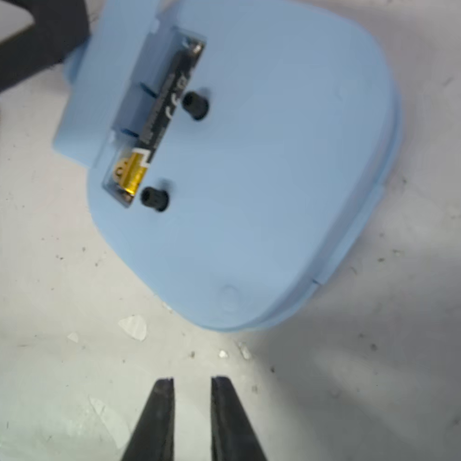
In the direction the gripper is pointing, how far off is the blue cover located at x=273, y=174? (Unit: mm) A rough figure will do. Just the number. 15
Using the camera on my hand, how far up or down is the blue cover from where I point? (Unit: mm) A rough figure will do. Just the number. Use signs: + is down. -61
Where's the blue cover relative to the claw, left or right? right
